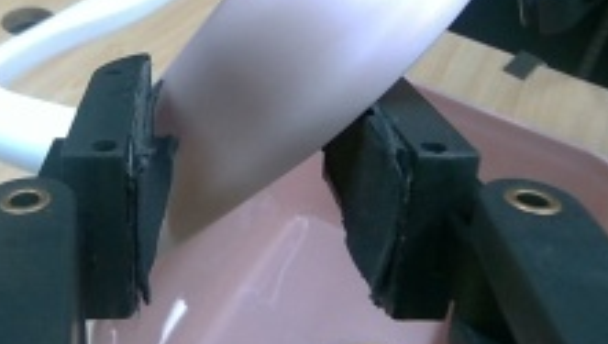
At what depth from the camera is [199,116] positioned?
0.093 m

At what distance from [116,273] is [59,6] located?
52.7 cm

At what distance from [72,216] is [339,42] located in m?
0.043

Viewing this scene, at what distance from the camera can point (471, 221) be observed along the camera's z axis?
7.9cm

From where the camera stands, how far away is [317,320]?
0.359 m

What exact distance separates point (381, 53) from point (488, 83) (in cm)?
50.7

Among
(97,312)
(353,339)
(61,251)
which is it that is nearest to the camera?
(61,251)

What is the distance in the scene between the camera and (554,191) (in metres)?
0.081

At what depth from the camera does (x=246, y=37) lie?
8.6cm

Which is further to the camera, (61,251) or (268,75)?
(268,75)

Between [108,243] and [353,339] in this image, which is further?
[353,339]

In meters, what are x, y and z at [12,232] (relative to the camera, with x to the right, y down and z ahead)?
(-0.033, 0.007, 0.063)

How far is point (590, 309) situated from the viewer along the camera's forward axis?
62 mm

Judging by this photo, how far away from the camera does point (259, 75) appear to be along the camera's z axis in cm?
8.7

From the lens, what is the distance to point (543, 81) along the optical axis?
58.5 cm

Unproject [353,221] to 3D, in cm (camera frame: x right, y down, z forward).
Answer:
(0.8, 0.8, 10.2)

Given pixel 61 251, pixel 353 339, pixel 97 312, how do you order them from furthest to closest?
pixel 353 339
pixel 97 312
pixel 61 251

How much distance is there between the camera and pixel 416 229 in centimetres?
8.6

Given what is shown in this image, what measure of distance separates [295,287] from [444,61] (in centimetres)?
30.0

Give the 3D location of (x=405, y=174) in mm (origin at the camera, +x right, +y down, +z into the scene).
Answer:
(13, 0, 84)

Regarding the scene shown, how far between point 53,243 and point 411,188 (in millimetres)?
46

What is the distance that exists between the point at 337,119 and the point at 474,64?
524 mm

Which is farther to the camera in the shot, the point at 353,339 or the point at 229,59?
the point at 353,339
